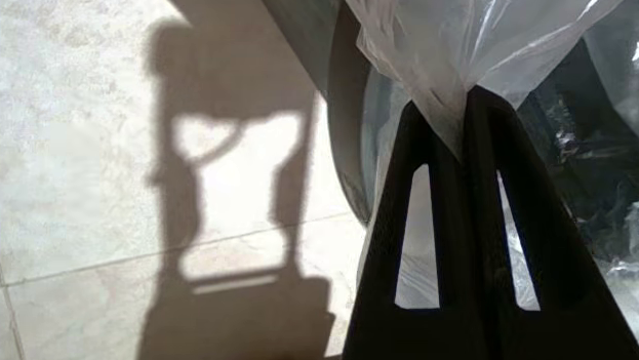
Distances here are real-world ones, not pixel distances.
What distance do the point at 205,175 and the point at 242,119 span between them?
56mm

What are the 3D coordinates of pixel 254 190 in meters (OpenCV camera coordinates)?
(-0.056, 0.008, 0.569)

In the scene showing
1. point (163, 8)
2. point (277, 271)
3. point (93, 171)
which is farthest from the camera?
point (277, 271)

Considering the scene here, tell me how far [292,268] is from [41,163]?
0.813 feet

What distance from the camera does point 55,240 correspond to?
52.3 cm

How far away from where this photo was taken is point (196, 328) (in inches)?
24.93

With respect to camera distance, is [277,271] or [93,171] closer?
[93,171]

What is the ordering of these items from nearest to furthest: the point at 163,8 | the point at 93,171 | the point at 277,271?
1. the point at 163,8
2. the point at 93,171
3. the point at 277,271

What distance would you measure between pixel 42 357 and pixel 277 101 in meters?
0.291

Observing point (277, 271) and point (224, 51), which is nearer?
point (224, 51)

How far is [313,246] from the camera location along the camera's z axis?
2.077ft

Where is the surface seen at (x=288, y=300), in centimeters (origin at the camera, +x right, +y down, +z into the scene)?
(-3.2, 11.7, 66.0)

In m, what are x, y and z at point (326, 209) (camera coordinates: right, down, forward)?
(0.004, 0.027, 0.613)

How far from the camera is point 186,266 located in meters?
0.587

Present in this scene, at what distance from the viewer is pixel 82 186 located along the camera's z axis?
50.5 centimetres

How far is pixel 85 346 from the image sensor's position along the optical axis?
1.949ft

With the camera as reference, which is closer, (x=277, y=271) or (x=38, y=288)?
(x=38, y=288)

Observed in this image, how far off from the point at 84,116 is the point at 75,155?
0.032 m

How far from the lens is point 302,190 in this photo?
1.935 feet

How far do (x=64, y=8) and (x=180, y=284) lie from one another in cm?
26.2

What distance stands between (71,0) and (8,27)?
0.040 meters

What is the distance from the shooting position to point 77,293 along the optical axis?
1.836 feet

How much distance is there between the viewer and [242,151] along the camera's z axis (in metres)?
0.541
